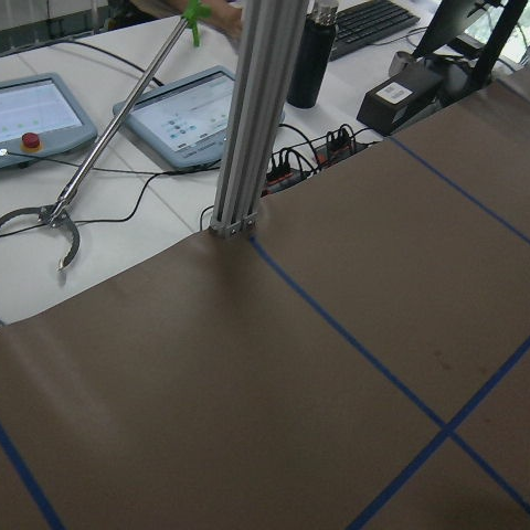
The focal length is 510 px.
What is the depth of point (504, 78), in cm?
115.6
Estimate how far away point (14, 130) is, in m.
0.91
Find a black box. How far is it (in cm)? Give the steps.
Pixel: (390, 104)
Opposite edges: (386, 81), (412, 115)
Size in pixels = √((412 − 386)² + (115 − 81)²) = 43 px
Actual size ≈ 9.6 cm
Distance = focal length × actual size / size in pixels = 510 × 9.6 / 43 = 113.9 cm
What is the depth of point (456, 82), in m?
1.23
